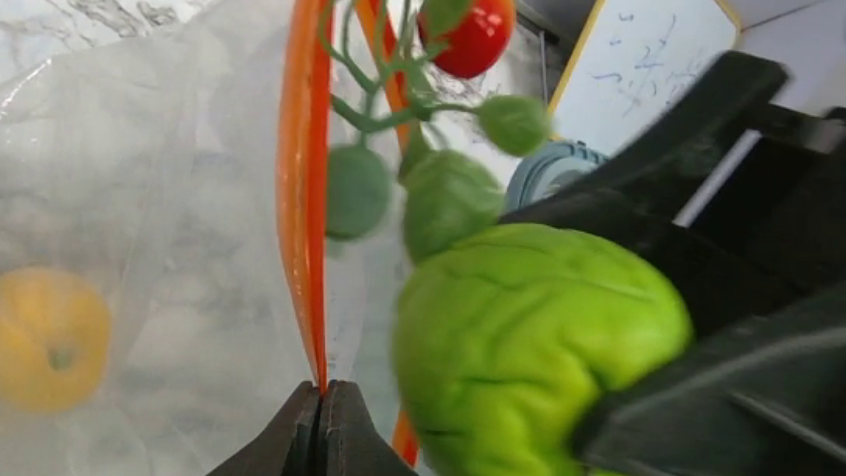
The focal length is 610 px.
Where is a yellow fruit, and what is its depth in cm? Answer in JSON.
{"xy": [34, 336], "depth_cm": 29.5}
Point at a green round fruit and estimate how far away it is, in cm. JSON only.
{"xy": [535, 360], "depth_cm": 11.6}
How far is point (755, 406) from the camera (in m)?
0.125
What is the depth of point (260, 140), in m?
0.400
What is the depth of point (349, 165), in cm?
14.8
